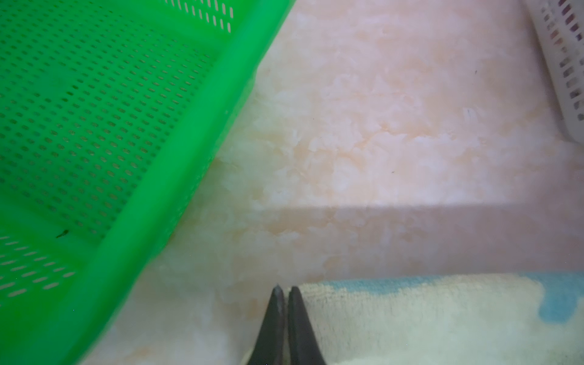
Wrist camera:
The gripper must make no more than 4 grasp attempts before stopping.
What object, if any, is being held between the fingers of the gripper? No object is visibly held
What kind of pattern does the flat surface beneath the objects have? A mottled, marble-like pattern
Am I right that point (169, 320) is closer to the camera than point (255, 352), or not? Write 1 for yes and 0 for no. 0
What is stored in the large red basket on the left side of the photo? The large basket on the left is green, not red.
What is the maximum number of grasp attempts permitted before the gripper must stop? 4 attempts
